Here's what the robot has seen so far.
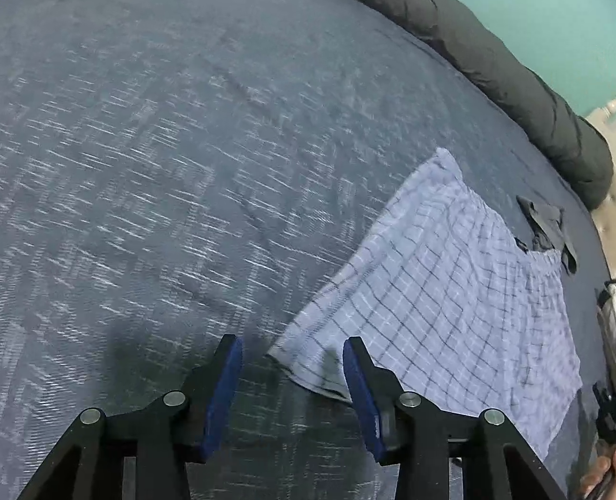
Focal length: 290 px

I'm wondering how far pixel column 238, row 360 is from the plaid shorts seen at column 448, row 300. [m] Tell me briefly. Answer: ~0.155m
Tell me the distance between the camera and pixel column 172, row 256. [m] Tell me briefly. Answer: Somewhere near 0.122m.
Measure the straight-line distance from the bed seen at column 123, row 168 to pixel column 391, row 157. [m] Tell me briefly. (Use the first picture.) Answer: 0.195m or so.
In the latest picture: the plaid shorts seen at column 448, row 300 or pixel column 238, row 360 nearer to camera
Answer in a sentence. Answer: That's pixel column 238, row 360.
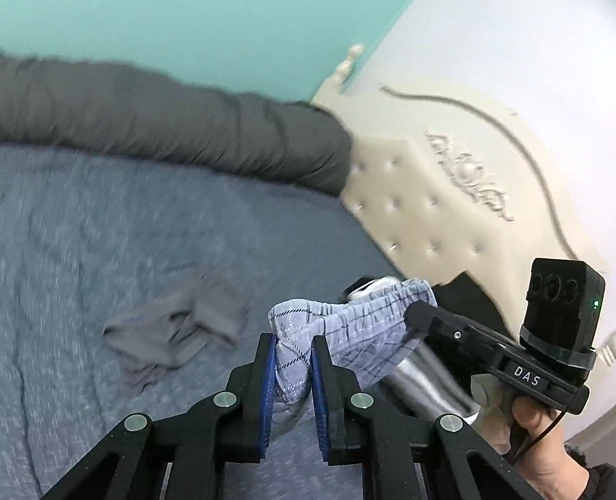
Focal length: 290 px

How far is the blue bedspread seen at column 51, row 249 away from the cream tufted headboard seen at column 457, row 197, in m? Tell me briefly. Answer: Best guess: 0.957m.
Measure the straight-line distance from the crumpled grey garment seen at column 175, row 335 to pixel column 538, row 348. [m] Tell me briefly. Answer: About 0.416m.
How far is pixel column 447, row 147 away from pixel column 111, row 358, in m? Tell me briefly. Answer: Just about 0.940m.
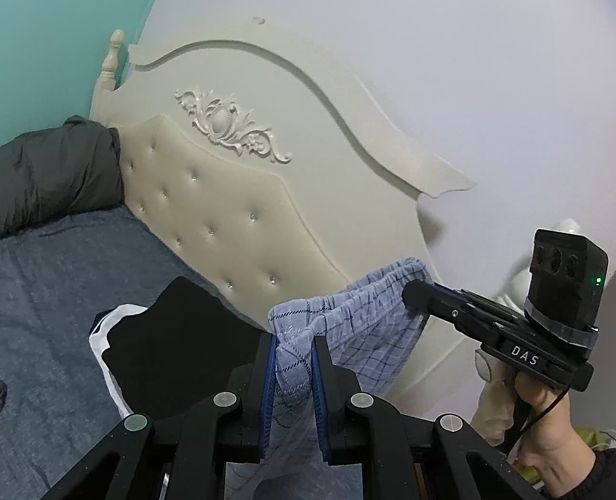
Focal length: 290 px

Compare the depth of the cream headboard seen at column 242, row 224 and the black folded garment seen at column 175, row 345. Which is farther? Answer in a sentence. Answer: The cream headboard is further away.
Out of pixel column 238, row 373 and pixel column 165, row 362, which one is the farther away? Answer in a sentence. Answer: I'd go with pixel column 165, row 362.
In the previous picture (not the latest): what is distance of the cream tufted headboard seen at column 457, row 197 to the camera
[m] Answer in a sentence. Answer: Its depth is about 0.766m.
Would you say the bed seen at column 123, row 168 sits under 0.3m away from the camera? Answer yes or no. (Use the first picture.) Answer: yes
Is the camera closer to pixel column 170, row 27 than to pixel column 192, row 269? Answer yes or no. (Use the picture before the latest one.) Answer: no
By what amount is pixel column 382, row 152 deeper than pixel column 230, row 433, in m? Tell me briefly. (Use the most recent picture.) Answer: by 0.373m
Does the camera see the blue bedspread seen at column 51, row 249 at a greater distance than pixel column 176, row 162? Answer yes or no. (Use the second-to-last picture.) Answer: no
